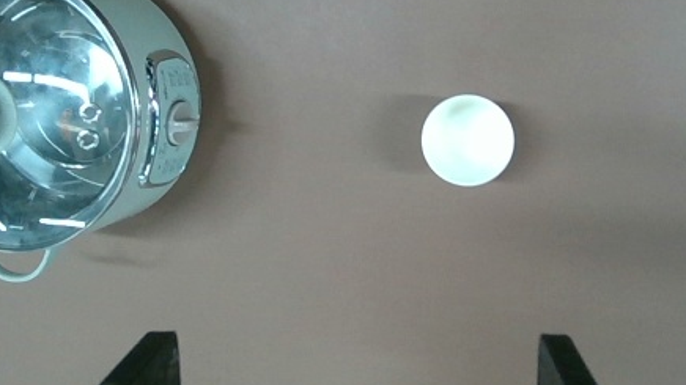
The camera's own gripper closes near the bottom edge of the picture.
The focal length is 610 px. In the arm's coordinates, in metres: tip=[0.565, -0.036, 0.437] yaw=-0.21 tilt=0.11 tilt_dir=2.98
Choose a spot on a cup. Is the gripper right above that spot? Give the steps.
Cup: pixel (468, 140)
Spot straight below the gripper: (434, 158)
Gap right in the picture ≈ 0.032 m
Gap up in the picture ≈ 0.025 m
Picture right, in the arm's axes = (cos(yaw), sin(yaw)) = (cos(-0.21), sin(-0.21)) = (0.978, -0.208)
Picture up, in the arm's axes = (-sin(yaw), cos(yaw)) = (0.208, 0.978)
Move = gap right * picture right + gap up * picture up = 0.032 * (0.978, -0.208) + 0.025 * (0.208, 0.978) = (0.036, 0.018) m
New position = tip + move = (0.565, -0.036) + (0.036, 0.018) = (0.601, -0.018) m
Distance to move = sqrt(0.036^2 + 0.018^2) = 0.040 m
Lined up (within 0.02 m)? 0.040 >= 0.02, so no
